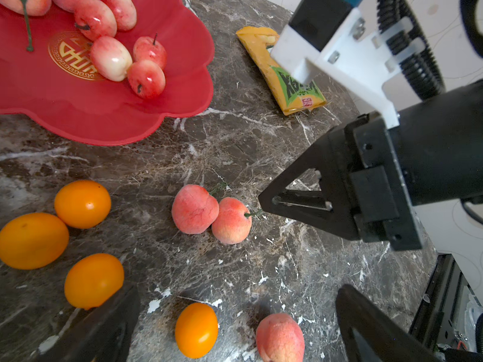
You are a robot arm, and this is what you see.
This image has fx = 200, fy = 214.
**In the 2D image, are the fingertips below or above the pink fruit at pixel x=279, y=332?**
Above.

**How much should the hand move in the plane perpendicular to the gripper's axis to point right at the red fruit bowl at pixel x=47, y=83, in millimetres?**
170 mm left and 79 mm up.

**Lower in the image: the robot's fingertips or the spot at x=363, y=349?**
The spot at x=363, y=349.

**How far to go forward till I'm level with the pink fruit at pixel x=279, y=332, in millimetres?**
38 mm.

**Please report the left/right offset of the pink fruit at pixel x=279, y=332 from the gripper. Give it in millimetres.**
36 mm right.

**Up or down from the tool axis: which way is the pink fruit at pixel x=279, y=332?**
Down.

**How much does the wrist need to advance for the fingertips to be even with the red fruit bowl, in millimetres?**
137 mm.

